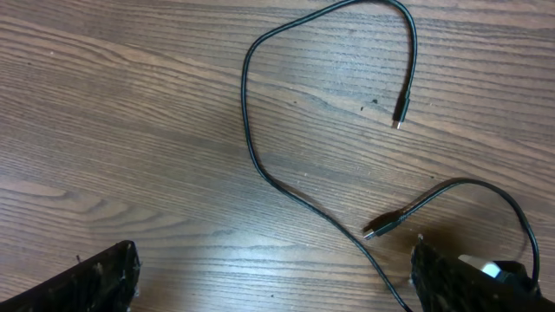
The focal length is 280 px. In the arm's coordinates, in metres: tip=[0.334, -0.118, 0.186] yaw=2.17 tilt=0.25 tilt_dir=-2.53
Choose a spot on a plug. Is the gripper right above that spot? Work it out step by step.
Plug: pixel (381, 227)
Going straight down, the gripper lands at: (278, 151)
Gap right in the picture ≈ 0.109 m
Gap up in the picture ≈ -0.079 m
Picture right, in the arm's axes = (cos(yaw), sin(yaw)) = (cos(2.17), sin(2.17)) = (-0.564, 0.826)
Picture up, in the arm's axes = (-sin(yaw), cos(yaw)) = (-0.826, -0.564)
Move = gap right × picture right + gap up × picture up = 0.109 × (-0.564, 0.826) + (-0.079) × (-0.826, -0.564) = (0.004, 0.135) m
New position = tip + move = (0.334, -0.118) + (0.004, 0.135) = (0.338, 0.017) m
Distance to move = √(0.004² + 0.135²) = 0.135 m
Lined up (within 0.02 m)? 0.135 ≥ 0.02, so no
